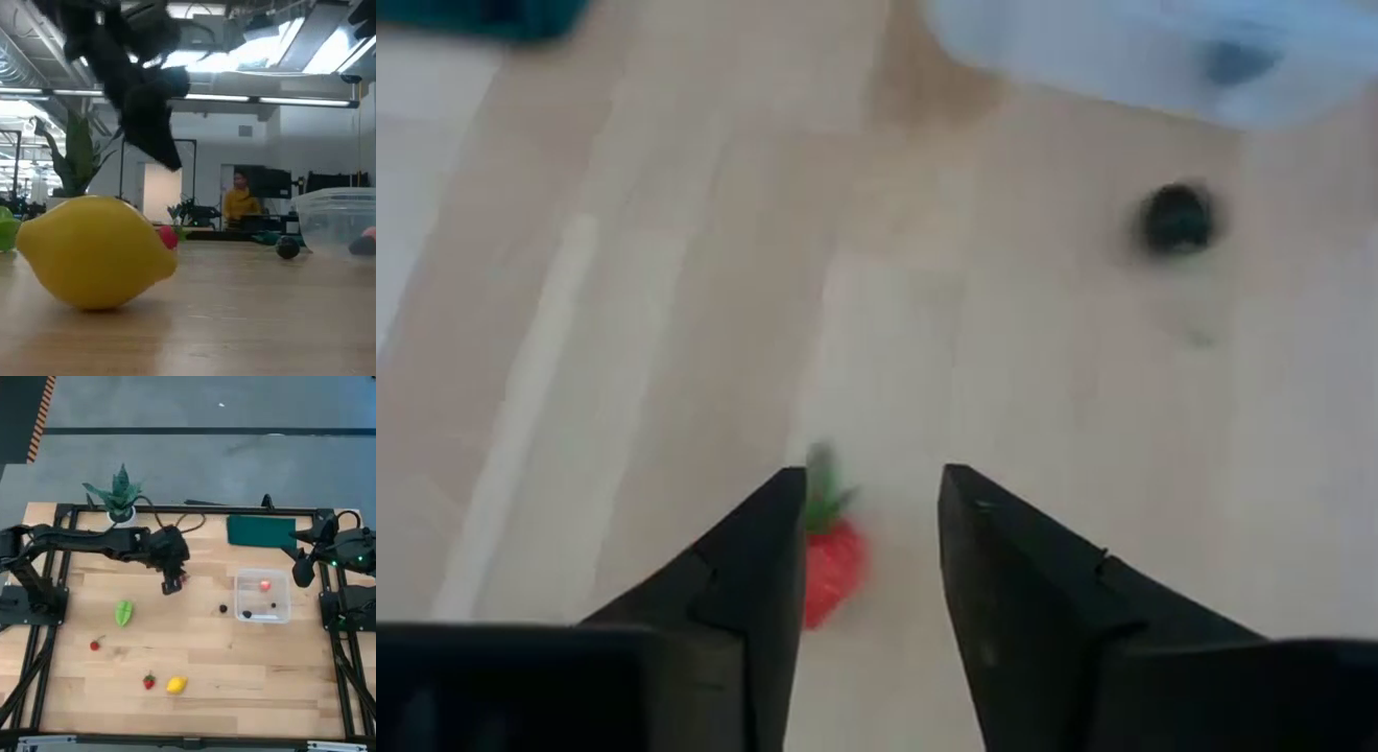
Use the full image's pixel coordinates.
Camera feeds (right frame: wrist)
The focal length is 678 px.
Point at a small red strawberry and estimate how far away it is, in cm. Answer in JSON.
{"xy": [834, 568], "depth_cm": 18.6}
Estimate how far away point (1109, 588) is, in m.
0.068
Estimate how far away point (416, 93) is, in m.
0.258
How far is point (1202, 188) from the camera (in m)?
0.247
